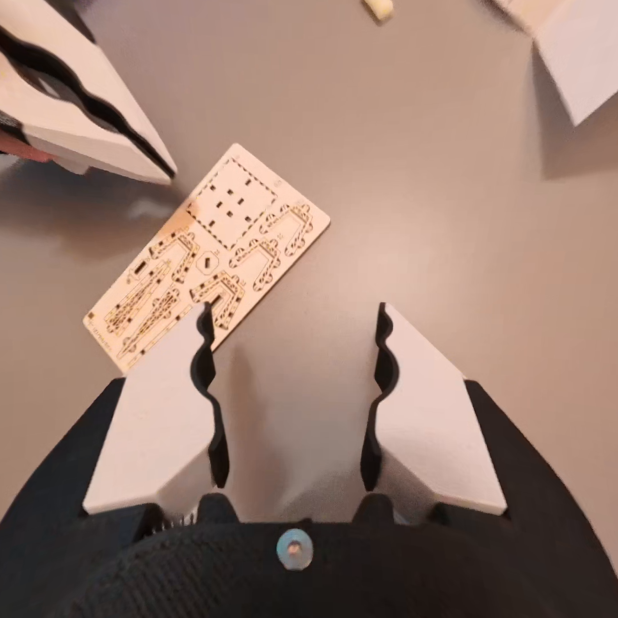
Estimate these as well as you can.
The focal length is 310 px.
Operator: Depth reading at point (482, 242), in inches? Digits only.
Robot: 7.1
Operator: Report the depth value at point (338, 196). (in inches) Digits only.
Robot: 8.0
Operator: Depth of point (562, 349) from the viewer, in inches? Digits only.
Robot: 6.4
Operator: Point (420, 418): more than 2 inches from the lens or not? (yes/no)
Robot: Yes
